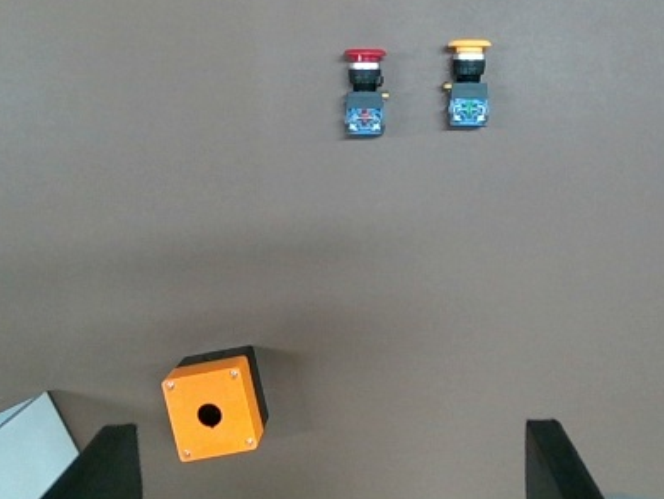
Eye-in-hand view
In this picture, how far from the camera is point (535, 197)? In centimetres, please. 60.7 centimetres.
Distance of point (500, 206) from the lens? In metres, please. 0.611 metres.
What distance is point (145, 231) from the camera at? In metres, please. 0.643 metres.
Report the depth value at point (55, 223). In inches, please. 25.5 inches.
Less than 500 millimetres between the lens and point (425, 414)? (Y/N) N.
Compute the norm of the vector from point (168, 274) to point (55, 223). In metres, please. 0.120 metres.
